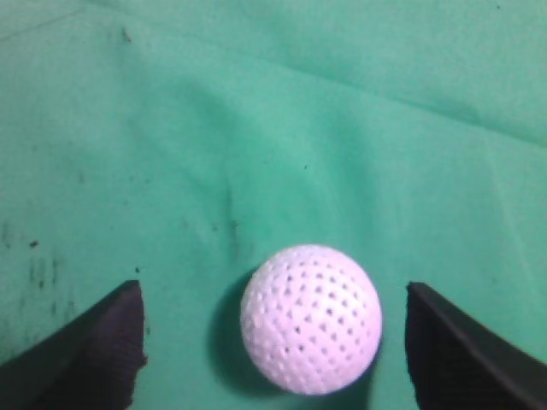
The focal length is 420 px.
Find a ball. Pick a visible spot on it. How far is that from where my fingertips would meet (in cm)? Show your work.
Where the fingertips would meet: at (271, 277), depth ~ 12.1 cm
Ball: at (310, 320), depth ~ 10.6 cm
Ahead = object depth - fingertip depth = 10.6 - 12.1 = -1.5 cm
Right of the fingertips ~ 1.0 cm
Down from the fingertips ~ 0.8 cm
Total distance = sqrt(ahead**2 + right**2 + down**2) = sqrt((-1.5)**2 + 1.0**2 + 0.8**2) = 2.0 cm
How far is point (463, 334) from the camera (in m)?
0.087
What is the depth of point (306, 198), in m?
0.143
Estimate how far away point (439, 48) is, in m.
0.147
